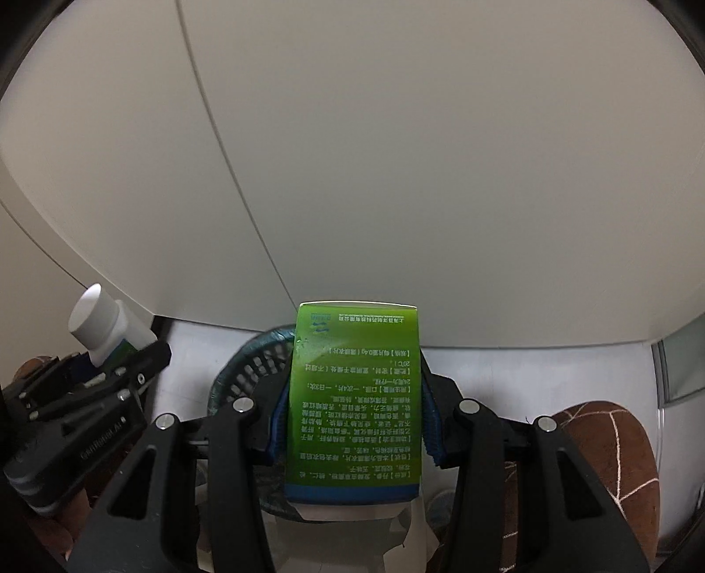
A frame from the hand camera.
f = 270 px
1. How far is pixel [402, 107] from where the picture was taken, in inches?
I'd estimate 4.9 in.
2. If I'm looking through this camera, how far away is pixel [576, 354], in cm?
It's about 56.4 cm away.
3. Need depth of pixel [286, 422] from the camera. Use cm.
8.1 cm, roughly.
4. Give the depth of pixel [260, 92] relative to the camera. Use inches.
It's roughly 4.7 in from the lens.
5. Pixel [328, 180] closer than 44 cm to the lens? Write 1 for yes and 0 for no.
1
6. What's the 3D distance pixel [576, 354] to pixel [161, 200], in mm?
About 920 mm.
